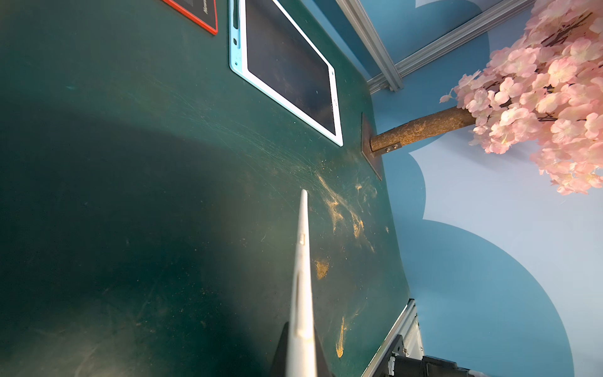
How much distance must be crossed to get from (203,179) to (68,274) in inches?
4.28

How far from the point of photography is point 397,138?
55.9 centimetres

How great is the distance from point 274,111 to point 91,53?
19.0 centimetres

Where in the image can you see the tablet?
(302, 276)

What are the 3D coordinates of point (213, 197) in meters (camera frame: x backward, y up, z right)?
(-0.207, 0.007, -0.083)

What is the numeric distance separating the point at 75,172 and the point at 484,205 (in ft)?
2.561

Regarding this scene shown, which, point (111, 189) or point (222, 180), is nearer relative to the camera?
point (111, 189)

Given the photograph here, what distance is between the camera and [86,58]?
0.493 ft

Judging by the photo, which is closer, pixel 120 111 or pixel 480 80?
pixel 120 111

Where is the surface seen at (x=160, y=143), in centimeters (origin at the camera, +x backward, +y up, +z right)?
(-17.9, 4.9, -11.6)

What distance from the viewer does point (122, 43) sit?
0.169m

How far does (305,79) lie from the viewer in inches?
14.79

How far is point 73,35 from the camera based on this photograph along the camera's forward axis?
147 mm

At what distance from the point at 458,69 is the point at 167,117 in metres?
0.756

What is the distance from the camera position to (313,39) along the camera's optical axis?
0.432 meters

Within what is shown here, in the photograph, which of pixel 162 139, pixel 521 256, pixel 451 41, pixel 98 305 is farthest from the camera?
pixel 451 41

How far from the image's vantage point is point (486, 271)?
570 mm

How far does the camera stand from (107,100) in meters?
0.156
